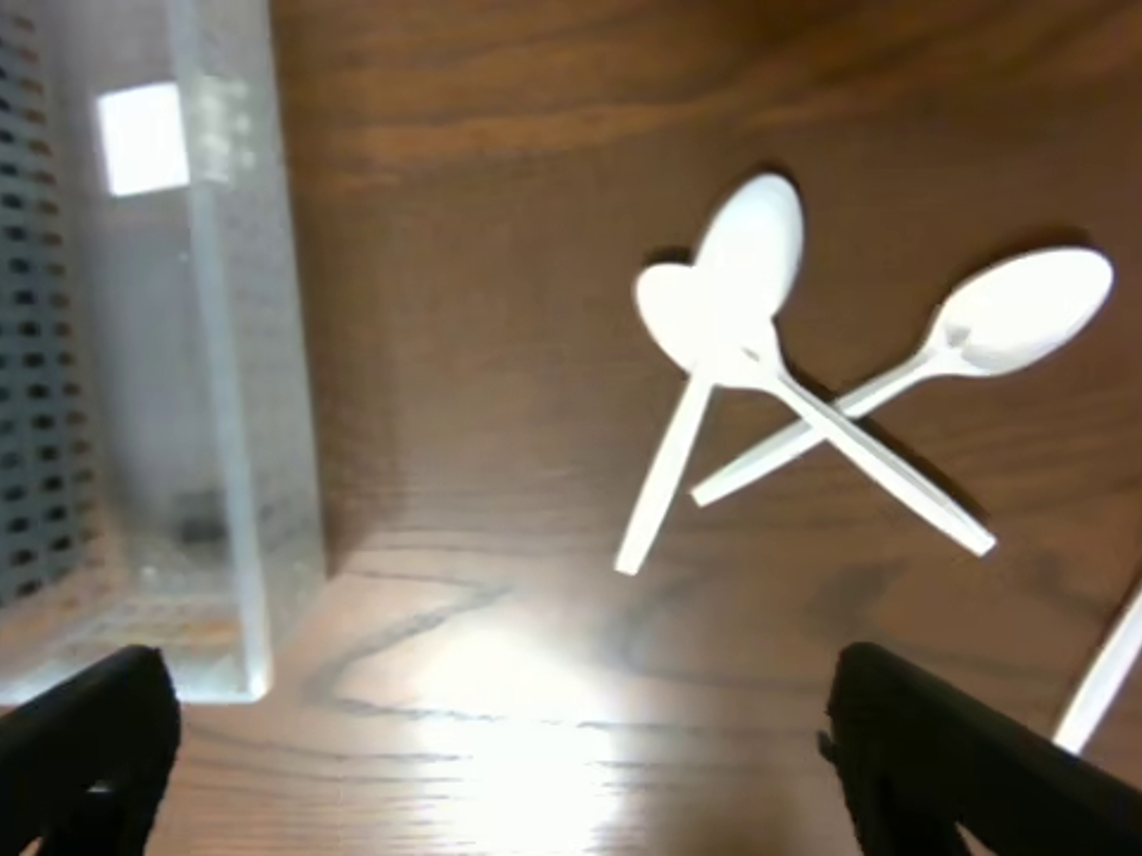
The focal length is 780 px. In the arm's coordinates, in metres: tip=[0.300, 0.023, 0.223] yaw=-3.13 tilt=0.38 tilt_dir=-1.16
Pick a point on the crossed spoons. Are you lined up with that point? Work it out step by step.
Crossed spoons: at (764, 376)
Spot straight below the gripper: (575, 460)
Error right in the image ≈ 0.075 m
Error up in the image ≈ 0.037 m
Image right, in the arm's axes = (cos(yaw), sin(yaw)) = (cos(-3.13), sin(-3.13)) = (-1.000, -0.012)
Image up, in the arm's axes = (-sin(yaw), cos(yaw)) = (0.012, -1.000)
Move = error right × image right + error up × image up = 0.075 × (-1.000, -0.012) + 0.037 × (0.012, -1.000) = (-0.075, -0.038) m
Goal = tip + move = (0.300, 0.023) + (-0.075, -0.038) = (0.225, -0.015) m
Distance to move = √((-0.075)² + (-0.038)²) = 0.084 m
Lined up (within 0.02 m)? 0.084 ≥ 0.02, so no
